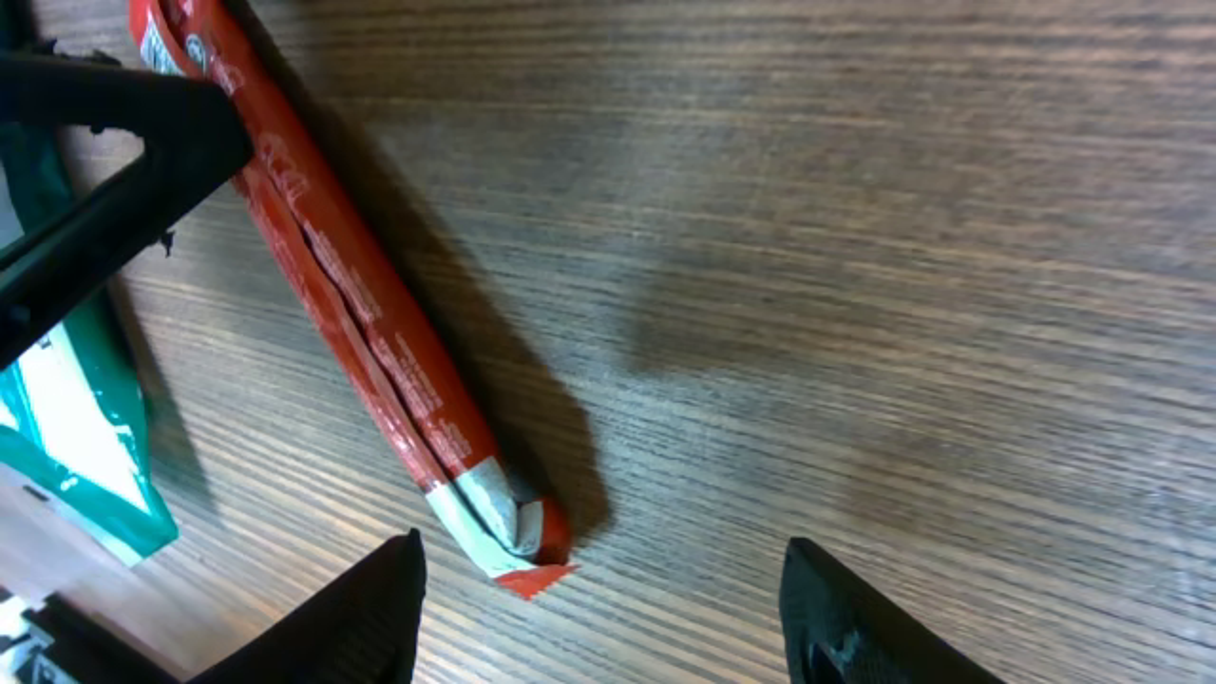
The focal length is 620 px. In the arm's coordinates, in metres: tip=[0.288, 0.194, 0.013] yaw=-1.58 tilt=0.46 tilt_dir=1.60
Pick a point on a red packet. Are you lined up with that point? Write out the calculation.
Red packet: pixel (508, 531)
Going straight down, the gripper lands at: (663, 473)
Gap right in the image ≈ -0.026 m
Gap up in the image ≈ -0.014 m
Image right, in the arm's axes = (cos(yaw), sin(yaw)) = (cos(-1.58), sin(-1.58)) = (-0.009, -1.000)
Image up, in the arm's axes = (-sin(yaw), cos(yaw)) = (1.000, -0.009)
Move = gap right * image right + gap up * image up = -0.026 * (-0.009, -1.000) + (-0.014) * (1.000, -0.009) = (-0.014, 0.026) m
Goal = tip + move = (0.288, 0.194) + (-0.014, 0.026) = (0.274, 0.220) m
Distance to move = sqrt((-0.014)^2 + 0.026^2) = 0.030 m
Lined up (within 0.02 m)? 0.030 >= 0.02, so no
